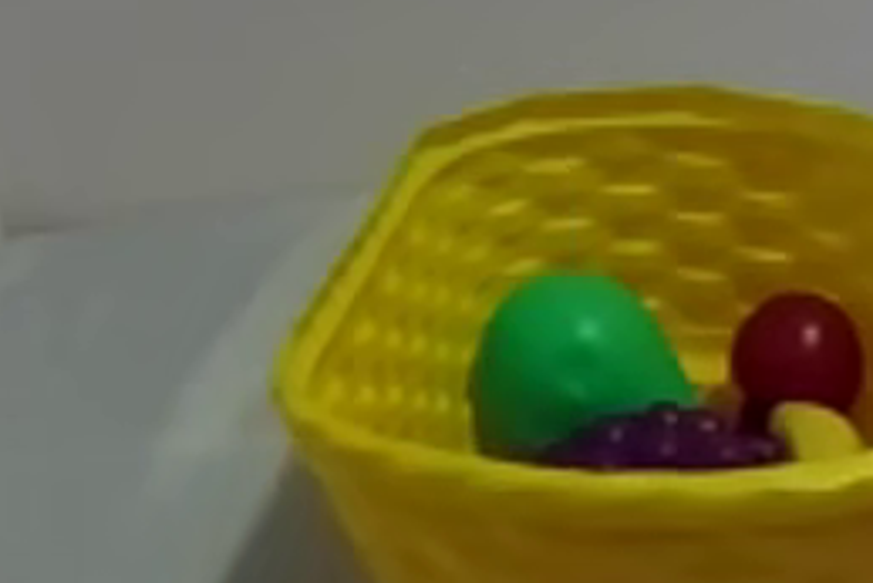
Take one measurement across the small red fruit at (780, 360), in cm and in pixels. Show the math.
Physical span ≈ 4.8 cm
Edge pixels: (731, 371), (860, 343)
Span in pixels = √((860 − 731)² + (371 − 343)²) = 132 px
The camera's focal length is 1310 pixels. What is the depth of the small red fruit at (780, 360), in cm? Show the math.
Depth = focal length × physical span ÷ span in pixels = 1310 × 4.8 ÷ 132 = 47.6 cm
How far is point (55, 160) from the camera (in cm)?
71.1
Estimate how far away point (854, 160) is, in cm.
42.8
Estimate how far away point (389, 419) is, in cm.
39.7
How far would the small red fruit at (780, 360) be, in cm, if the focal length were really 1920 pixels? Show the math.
Depth = focal length × physical span ÷ span in pixels = 1920 × 4.8 ÷ 132 = 69.8 cm
